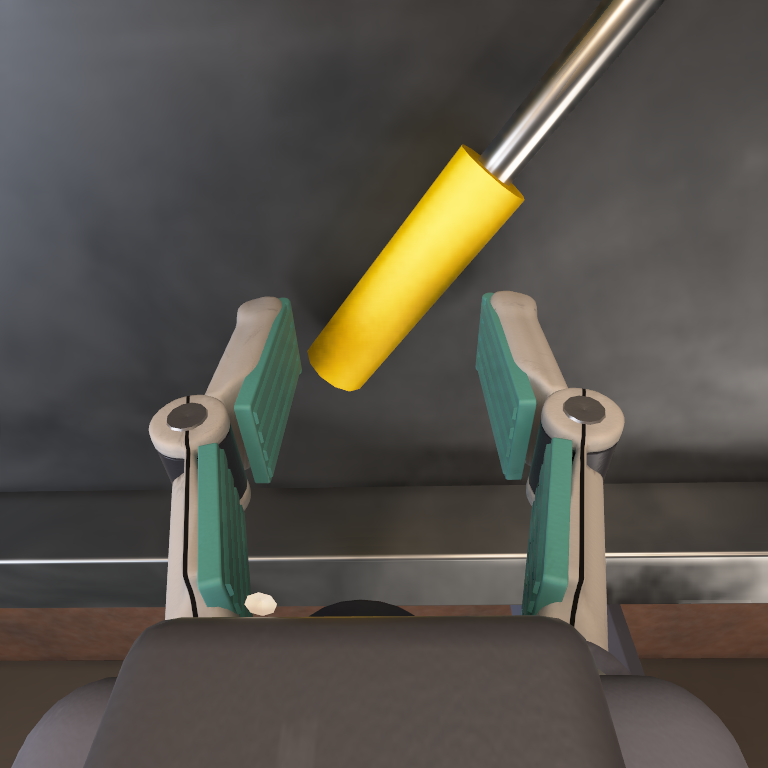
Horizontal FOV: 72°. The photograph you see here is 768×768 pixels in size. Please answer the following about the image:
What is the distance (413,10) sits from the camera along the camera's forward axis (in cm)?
11.4

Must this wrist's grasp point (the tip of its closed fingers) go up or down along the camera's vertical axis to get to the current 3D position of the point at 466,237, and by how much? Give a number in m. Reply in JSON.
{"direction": "up", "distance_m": 0.029}

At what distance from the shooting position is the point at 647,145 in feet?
0.43

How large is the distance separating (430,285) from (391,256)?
12 mm

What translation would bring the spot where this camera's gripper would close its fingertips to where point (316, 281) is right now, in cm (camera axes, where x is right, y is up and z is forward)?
(-2.1, 2.4, 2.0)

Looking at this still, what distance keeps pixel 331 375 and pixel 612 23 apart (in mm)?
103

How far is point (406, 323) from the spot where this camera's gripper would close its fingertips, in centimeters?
1.2

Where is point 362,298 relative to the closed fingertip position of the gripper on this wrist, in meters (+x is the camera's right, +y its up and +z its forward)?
(-0.006, 0.017, 0.003)

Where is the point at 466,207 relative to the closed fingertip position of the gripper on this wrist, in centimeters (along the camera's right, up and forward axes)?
(1.8, 3.5, -1.5)

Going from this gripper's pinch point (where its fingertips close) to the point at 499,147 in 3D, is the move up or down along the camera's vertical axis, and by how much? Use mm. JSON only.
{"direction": "up", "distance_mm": 47}

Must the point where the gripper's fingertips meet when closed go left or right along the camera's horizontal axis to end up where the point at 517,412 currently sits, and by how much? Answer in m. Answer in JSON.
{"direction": "right", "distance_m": 0.026}

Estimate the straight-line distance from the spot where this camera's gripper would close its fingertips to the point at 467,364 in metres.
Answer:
0.05

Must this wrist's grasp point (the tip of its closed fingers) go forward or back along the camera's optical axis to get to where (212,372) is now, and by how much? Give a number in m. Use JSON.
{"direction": "forward", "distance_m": 0.042}

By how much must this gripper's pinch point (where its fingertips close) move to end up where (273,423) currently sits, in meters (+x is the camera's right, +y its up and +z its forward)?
(-0.026, -0.015, -0.015)

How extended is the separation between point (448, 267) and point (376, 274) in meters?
0.02

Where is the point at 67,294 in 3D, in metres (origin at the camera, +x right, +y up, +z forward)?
(-0.096, 0.027, 0.160)

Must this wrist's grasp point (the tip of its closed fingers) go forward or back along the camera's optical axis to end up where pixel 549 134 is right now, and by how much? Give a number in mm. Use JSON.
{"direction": "back", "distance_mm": 19}

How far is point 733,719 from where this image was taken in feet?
6.64

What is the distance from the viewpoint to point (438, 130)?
0.424 ft

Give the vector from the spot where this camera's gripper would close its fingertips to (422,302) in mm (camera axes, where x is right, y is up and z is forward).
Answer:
(9, 15, 1)
